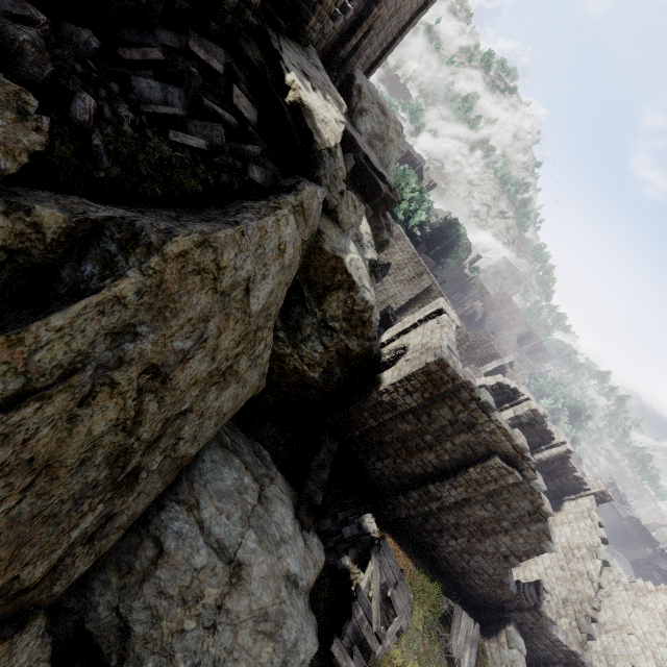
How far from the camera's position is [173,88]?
6.38 metres

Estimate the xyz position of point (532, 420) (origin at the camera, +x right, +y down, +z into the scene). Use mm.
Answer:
(13608, 5965, 22859)

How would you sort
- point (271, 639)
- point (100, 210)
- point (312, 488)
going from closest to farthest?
point (100, 210)
point (271, 639)
point (312, 488)

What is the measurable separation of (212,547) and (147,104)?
31.2 feet

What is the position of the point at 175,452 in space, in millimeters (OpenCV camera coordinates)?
(-3377, 2552, 7133)

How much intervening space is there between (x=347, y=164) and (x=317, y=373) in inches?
403

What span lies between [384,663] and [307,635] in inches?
235

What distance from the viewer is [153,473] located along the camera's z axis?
22.4 feet

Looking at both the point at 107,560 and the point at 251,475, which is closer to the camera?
the point at 107,560

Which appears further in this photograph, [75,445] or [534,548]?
[534,548]

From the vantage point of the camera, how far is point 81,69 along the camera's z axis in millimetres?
4859

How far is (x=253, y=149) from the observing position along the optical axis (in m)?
7.82

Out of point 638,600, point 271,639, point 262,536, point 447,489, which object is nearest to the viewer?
point 271,639

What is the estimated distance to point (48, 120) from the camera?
3402 millimetres

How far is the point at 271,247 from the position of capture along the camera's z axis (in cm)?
679

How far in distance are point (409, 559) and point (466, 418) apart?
831 cm

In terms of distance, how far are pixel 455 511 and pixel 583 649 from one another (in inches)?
481

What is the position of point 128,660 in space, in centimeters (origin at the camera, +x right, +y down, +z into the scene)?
(-404, 644, 658)

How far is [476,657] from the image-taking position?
15984 millimetres

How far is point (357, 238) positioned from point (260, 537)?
10657 millimetres

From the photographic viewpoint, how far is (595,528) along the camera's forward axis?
22.0 m

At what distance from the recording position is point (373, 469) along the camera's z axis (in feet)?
51.2

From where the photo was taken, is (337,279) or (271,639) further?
(337,279)
